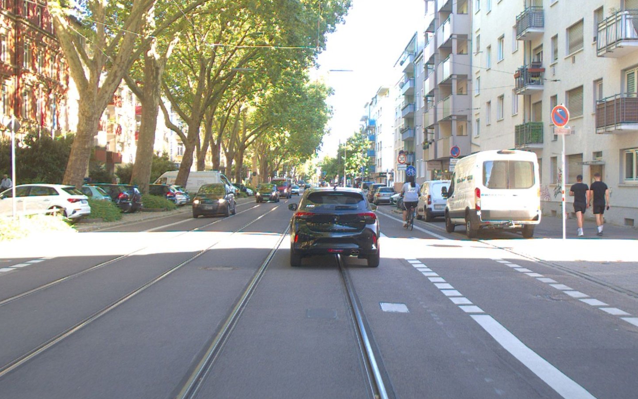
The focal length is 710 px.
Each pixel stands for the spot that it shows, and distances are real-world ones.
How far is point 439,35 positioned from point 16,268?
46.5m

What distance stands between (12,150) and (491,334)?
147 feet

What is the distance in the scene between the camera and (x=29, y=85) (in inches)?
2037

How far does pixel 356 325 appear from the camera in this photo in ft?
25.9

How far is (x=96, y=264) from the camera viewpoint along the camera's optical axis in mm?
13758

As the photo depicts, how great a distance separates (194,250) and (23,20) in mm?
40375

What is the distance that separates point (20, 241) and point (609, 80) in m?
21.1

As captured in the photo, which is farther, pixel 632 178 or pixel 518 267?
pixel 632 178

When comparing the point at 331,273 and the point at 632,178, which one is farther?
the point at 632,178

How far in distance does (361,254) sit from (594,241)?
374 inches

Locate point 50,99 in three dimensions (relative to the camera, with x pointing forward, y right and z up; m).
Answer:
(56.23, -20.80, 7.43)

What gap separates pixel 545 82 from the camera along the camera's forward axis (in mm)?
34410

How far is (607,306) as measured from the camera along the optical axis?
939cm

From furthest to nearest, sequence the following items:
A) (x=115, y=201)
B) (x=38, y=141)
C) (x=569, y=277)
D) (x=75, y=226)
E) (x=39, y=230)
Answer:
(x=38, y=141) → (x=115, y=201) → (x=75, y=226) → (x=39, y=230) → (x=569, y=277)

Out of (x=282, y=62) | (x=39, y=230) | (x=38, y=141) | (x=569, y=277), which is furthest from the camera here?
(x=282, y=62)

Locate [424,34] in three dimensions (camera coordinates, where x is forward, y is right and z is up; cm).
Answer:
(6353, 956, 1416)

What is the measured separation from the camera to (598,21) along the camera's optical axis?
2819 cm

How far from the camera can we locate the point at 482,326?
26.6 feet

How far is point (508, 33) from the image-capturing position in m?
40.3

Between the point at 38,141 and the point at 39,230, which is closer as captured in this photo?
the point at 39,230

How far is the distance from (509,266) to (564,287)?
2624mm

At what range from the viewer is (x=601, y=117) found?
25.3 metres

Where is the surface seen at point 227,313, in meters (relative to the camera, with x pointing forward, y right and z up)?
(8.69, -1.10, -1.31)
